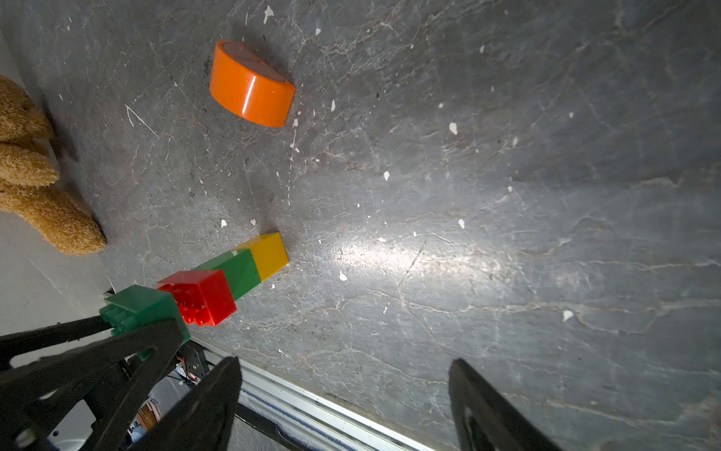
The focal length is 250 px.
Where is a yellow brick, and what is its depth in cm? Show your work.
Pixel: (266, 248)
Opposite edges: (254, 238), (277, 271)
Size in pixels = √((277 − 254)² + (271 − 238)²) = 40 px
Actual size ≈ 3.7 cm
Depth = focal length × actual size / size in pixels = 250 × 3.7 / 40 = 23.1 cm
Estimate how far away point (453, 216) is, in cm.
17.0
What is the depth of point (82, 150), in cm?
42.4
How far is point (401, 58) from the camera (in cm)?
15.5
